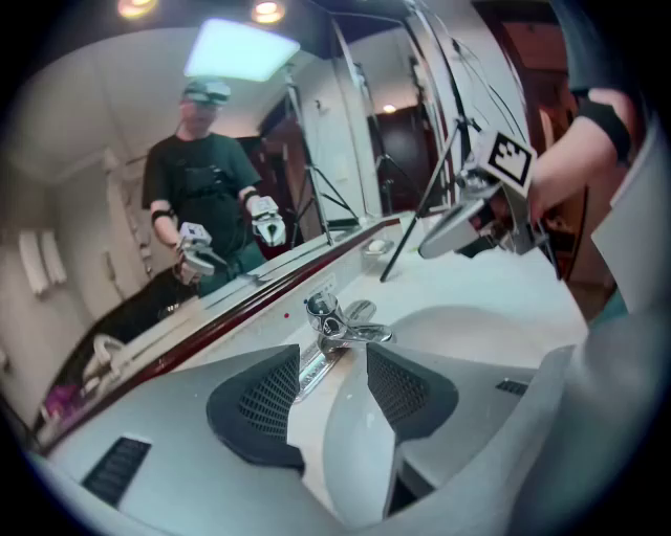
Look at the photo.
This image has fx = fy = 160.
Roughly how much farther back than point <342, 375> is point <326, 123>?
[a] 21.6 inches
[b] 13.3 inches
[a]

Check: point <243, 175> nearer than 40 inches to camera?
[a] Yes
[b] No
[a]

Under 7 inches from the camera, point <387, 406>?
[a] No
[b] Yes
[b]

Is point <387, 184> in front of point <431, 269>, as seen from the camera?
[a] No
[b] Yes
[a]

What depth would a depth sensor at the camera report for point <225, 277>?
[a] 27.4 inches
[b] 13.5 inches
[c] 3.3 inches
[d] 6.7 inches
[a]

dist point <326, 123> to point <243, 175>?
[a] 48.6 inches
[b] 23.7 inches
[b]

